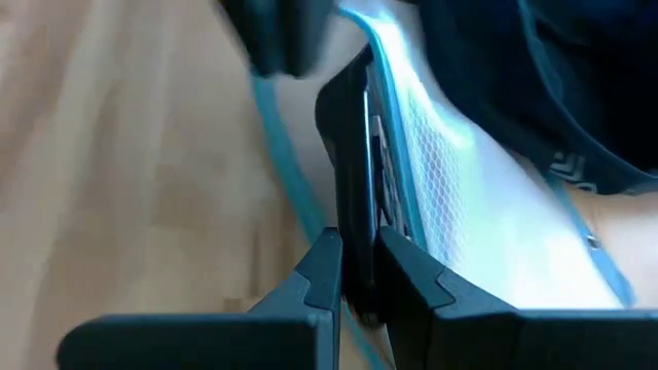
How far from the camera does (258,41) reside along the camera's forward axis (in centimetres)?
8.3

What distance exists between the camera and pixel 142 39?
22.8 cm

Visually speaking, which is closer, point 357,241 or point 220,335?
point 220,335

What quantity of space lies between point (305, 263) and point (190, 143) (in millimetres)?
169

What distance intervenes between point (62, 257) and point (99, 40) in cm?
14.2

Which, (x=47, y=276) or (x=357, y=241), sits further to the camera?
(x=47, y=276)

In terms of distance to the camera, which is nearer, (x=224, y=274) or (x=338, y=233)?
(x=338, y=233)

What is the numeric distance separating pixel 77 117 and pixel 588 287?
380mm

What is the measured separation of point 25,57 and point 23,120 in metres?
0.044

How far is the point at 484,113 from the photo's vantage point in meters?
0.254

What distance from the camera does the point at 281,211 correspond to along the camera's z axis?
0.720 feet

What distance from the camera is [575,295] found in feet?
0.822

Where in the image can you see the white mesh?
[442,176]

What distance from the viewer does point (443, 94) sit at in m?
0.260

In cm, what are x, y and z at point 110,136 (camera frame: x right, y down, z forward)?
(-13.3, -3.1, 20.2)

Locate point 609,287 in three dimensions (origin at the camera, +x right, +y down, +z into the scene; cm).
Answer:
(22.8, 8.2, 26.8)

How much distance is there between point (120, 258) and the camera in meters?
0.183

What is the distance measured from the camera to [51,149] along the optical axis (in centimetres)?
19.0
